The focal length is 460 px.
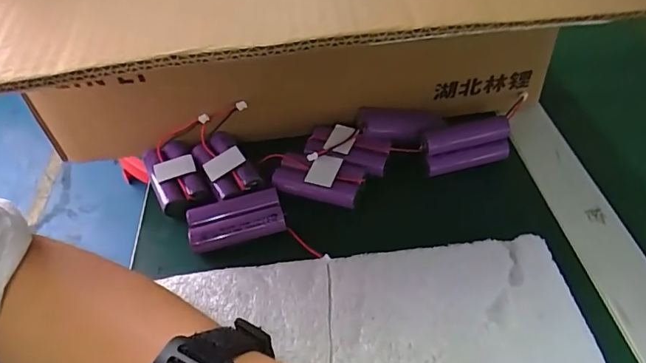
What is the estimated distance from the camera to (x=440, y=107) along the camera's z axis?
0.393 meters

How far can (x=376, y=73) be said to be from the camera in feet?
1.085

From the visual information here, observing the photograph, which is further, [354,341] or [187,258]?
[187,258]

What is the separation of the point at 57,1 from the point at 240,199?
168 mm

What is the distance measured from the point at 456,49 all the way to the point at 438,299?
0.175m

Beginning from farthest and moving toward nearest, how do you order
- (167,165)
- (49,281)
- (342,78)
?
(167,165)
(342,78)
(49,281)

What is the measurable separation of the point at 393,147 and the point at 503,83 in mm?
109

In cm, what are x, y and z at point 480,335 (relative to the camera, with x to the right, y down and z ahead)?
(8.8, 8.6, 26.0)

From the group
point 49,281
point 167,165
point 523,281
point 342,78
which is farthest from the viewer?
point 167,165

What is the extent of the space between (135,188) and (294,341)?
4.220 ft

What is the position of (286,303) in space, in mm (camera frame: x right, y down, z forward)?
(-22, 74, 282)

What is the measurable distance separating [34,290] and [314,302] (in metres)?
0.150

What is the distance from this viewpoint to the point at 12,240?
9.42 inches

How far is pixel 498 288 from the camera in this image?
0.918 feet

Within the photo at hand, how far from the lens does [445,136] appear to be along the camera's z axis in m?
0.349

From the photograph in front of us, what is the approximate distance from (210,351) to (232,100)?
0.204 meters

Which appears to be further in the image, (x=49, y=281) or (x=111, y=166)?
(x=111, y=166)

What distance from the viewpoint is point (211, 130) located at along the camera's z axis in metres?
0.380

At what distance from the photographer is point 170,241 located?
13.30 inches

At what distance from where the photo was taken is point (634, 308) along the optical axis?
0.927ft

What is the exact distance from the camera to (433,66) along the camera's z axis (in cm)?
34.1

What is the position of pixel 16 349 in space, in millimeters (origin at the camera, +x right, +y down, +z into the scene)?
(-154, 84, 232)
